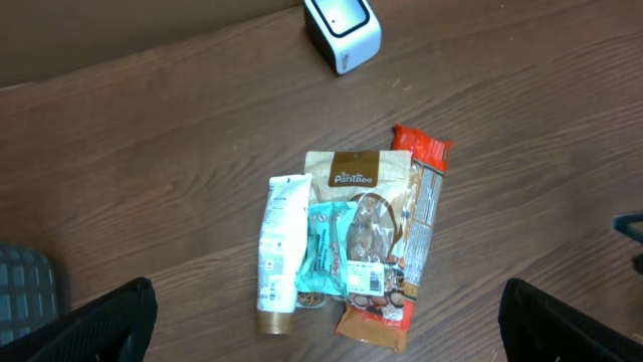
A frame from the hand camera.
[request] The white tube at (284, 226) right of the gripper? Return a boolean.
[reply] false
[request] How far ahead, along the approach direction, is the white tube at (284, 226) from the gripper fingers? Measure in cm.
[reply] Estimated 30.7 centimeters.
[request] Is 60 centimeters more than the distance from the fingertips to the teal packet at (323, 275)? Return a boolean.
[reply] true
